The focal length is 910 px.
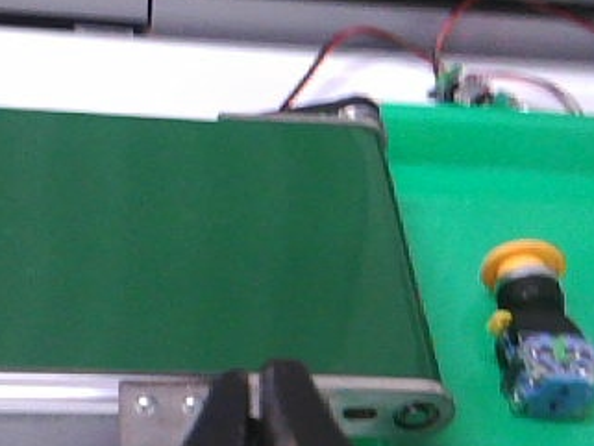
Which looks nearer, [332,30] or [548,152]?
[548,152]

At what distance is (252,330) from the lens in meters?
0.32

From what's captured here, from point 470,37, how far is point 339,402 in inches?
14.16

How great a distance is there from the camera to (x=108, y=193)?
36.3 cm

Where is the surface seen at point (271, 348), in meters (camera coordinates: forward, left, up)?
(0.314, 0.009, -0.043)

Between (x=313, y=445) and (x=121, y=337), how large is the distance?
0.23 metres

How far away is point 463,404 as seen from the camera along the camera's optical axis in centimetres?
39.2

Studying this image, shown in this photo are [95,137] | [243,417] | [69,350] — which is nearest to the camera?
[243,417]

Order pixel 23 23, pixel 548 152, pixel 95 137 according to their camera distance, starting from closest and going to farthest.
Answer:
pixel 95 137 < pixel 548 152 < pixel 23 23

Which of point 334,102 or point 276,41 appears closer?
point 334,102

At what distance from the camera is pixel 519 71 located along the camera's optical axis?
0.60 m

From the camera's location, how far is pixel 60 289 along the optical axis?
0.32 m

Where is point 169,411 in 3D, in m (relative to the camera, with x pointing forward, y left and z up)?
(0.307, 0.043, -0.063)

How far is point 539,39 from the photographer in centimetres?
60.7

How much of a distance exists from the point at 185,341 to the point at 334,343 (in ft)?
0.17

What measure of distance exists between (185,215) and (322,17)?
26.7 cm

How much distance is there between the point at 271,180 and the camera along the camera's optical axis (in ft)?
1.26

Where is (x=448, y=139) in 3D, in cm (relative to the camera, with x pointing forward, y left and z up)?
(50.4, -8.3, 4.6)

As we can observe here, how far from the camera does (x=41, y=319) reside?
0.31m

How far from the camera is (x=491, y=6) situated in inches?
23.14

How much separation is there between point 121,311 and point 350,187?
0.12m

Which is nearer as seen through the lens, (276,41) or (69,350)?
(69,350)

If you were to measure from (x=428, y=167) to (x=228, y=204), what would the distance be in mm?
175
